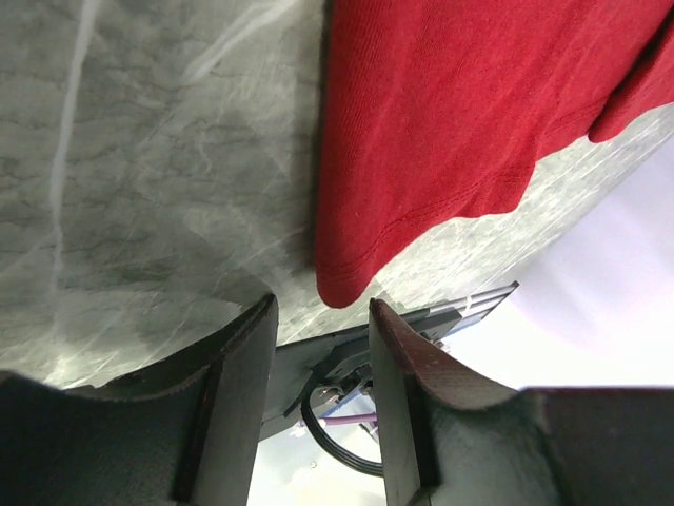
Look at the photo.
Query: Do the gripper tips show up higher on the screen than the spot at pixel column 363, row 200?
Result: no
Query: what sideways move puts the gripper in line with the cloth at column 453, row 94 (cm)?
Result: right: 3.8
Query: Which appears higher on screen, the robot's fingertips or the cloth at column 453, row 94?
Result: the cloth at column 453, row 94
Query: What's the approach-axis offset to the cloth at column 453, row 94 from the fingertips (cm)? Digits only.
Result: 2.5
